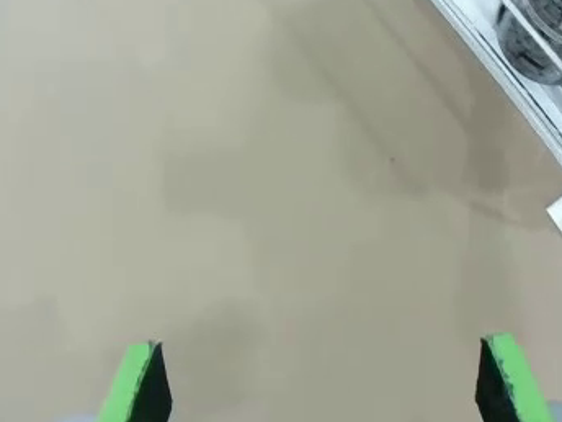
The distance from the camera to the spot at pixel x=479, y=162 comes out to 25.7 cm.
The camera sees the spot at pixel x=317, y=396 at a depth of 26.8 cm.
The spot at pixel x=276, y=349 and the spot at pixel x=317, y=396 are 3.0 cm apart.
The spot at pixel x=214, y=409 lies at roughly 27.6 cm from the camera.
